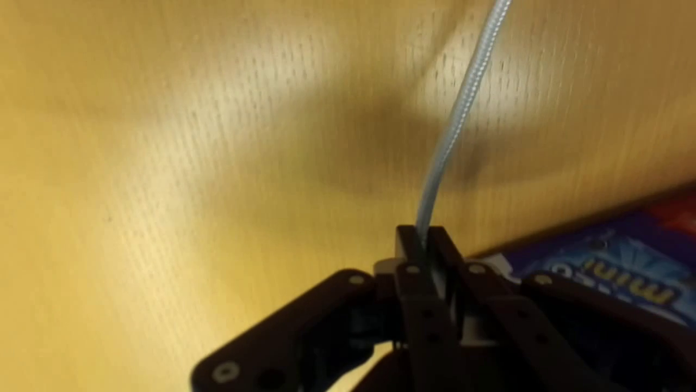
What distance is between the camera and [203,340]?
0.281 m

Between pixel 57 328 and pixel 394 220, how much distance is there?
24.4 cm

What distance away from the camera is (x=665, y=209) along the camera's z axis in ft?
0.726

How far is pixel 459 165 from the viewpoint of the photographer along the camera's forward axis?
22.3cm

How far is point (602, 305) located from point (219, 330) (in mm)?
239

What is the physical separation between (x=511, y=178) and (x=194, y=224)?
0.188 m

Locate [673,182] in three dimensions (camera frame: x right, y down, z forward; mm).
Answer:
(184, -9, 227)

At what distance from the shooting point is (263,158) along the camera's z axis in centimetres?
22.1

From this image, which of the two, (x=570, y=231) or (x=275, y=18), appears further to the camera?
(x=570, y=231)

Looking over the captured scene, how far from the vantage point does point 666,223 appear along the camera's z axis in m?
0.211

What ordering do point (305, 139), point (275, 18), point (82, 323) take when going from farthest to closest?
point (82, 323) > point (305, 139) > point (275, 18)

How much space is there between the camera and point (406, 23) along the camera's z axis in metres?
0.190

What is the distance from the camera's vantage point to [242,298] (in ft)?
0.863

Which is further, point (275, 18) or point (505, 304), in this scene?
point (275, 18)

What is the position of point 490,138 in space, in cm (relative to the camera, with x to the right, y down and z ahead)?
(7.6, -3.2, 21.5)

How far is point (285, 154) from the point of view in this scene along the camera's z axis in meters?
0.220

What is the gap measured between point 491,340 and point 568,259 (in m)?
0.140

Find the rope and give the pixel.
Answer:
[468,93]
